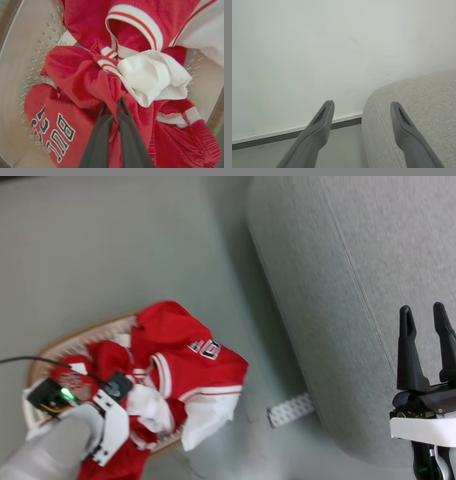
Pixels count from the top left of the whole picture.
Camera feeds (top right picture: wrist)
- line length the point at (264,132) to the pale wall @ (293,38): 19.2 in.
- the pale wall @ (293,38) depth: 22.0 in.
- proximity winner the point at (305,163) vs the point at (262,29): The point at (305,163).
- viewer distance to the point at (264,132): 28.8 in.
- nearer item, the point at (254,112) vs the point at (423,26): The point at (423,26).
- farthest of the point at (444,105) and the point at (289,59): The point at (289,59).
